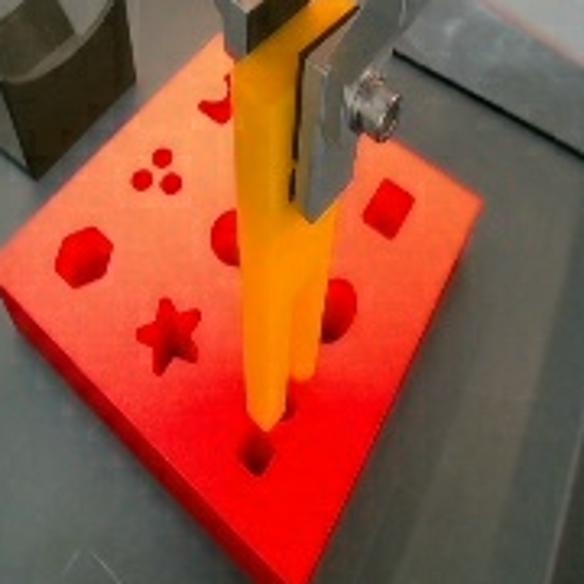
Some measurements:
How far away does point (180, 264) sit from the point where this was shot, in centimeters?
Its depth is about 30.6 centimeters.

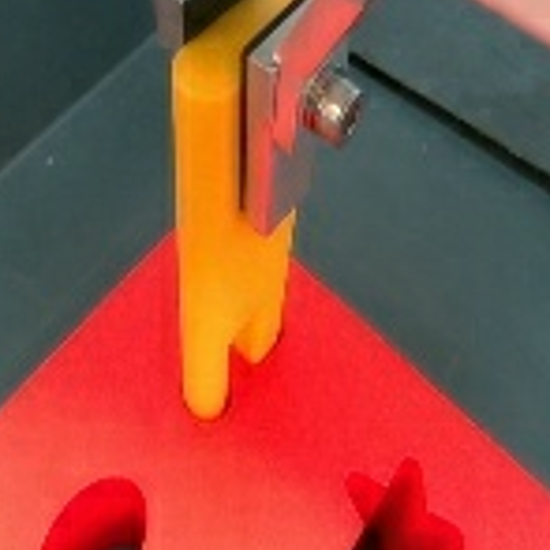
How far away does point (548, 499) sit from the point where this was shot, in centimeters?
Its depth is about 19.6 centimeters.

